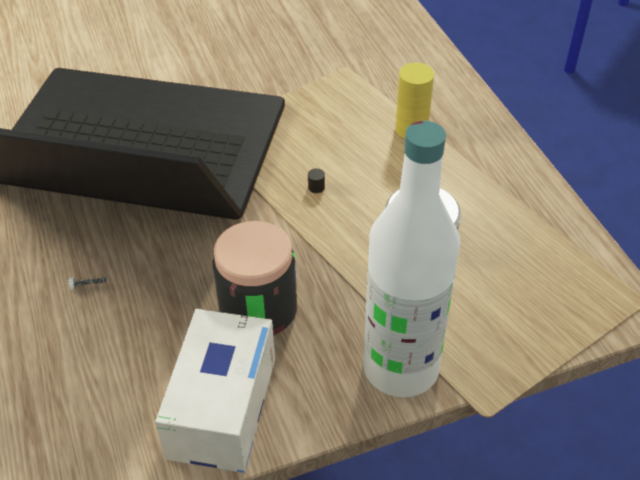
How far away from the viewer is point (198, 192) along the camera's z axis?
917 mm

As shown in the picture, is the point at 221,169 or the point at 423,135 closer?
the point at 423,135

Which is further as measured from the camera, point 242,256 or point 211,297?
point 211,297

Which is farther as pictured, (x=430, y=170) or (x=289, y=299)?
(x=289, y=299)

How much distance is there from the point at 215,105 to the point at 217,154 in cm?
9.6

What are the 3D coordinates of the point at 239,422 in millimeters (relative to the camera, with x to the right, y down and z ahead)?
(-70, 158, 756)

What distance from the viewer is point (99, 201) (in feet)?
3.400

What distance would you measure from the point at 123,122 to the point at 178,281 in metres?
0.268

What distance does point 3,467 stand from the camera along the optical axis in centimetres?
80.3

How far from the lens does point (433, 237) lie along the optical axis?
0.700 metres

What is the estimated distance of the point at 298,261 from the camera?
38.18 inches

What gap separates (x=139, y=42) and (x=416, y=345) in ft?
2.278

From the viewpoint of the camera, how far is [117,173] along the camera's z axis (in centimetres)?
90.0

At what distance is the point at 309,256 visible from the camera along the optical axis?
0.975 metres

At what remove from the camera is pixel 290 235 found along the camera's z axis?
99.7 cm

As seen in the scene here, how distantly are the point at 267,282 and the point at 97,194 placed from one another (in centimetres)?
29.2

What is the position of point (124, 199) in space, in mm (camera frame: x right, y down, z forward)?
(-228, -47, 1018)
